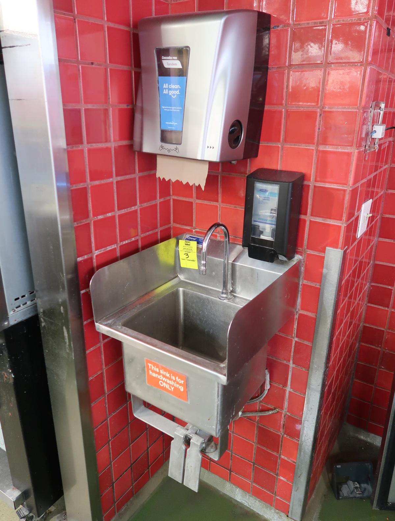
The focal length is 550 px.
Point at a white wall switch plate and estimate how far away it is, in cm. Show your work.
Pixel: (364, 217)
Endpoints: (357, 238), (369, 199)
Apparent span = sqrt((369 - 357)**2 + (238 - 199)**2) = 41 px
Actual span ~ 11.9 cm
Depth = focal length * actual span / apparent span = 550 * 11.9 / 41 = 159.6 cm
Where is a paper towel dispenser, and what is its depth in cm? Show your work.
Pixel: (202, 84)
Endpoints: (182, 156), (223, 11)
Apparent span = sqrt((223 - 182)**2 + (156 - 11)**2) = 151 px
Actual span ~ 37.5 cm
Depth = focal length * actual span / apparent span = 550 * 37.5 / 151 = 136.6 cm
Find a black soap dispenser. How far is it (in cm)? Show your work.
Pixel: (271, 214)
Endpoints: (267, 261), (276, 170)
Apparent span = sqrt((276 - 267)**2 + (261 - 170)**2) = 91 px
Actual span ~ 24.0 cm
Depth = focal length * actual span / apparent span = 550 * 24.0 / 91 = 145.1 cm
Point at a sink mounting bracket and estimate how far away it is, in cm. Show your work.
Pixel: (183, 444)
Endpoints: (131, 397), (201, 461)
Apparent span = sqrt((201 - 131)**2 + (461 - 397)**2) = 95 px
Actual span ~ 25.9 cm
Depth = focal length * actual span / apparent span = 550 * 25.9 / 95 = 149.9 cm
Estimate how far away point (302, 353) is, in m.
1.59
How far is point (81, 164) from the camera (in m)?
1.37
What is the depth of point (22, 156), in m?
1.35
